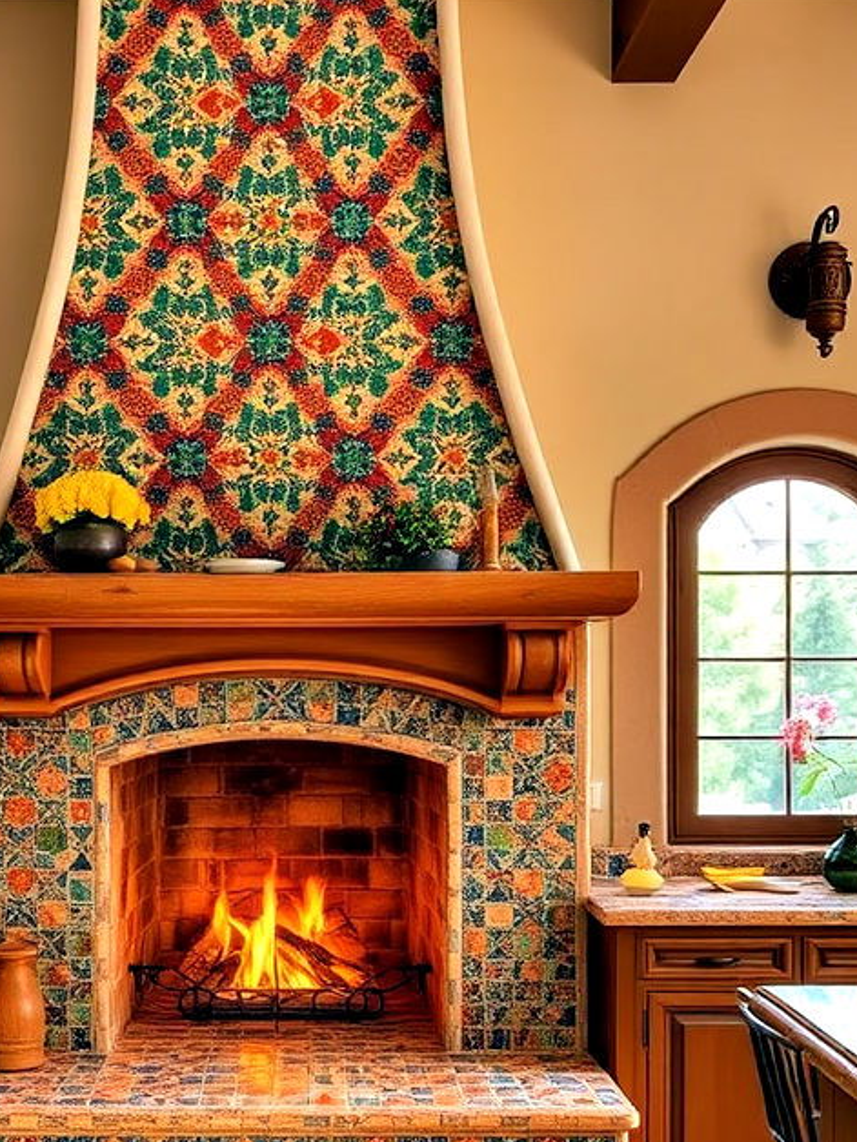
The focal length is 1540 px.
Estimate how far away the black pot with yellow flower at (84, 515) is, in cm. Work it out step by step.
Endpoints: (33, 519), (150, 519)
Real span ≈ 31.0 cm
Span in pixels = 150 − 33 = 117 px
Distance = focal length × real span ÷ span in pixels = 1540 × 31.0 ÷ 117 = 408.0 cm
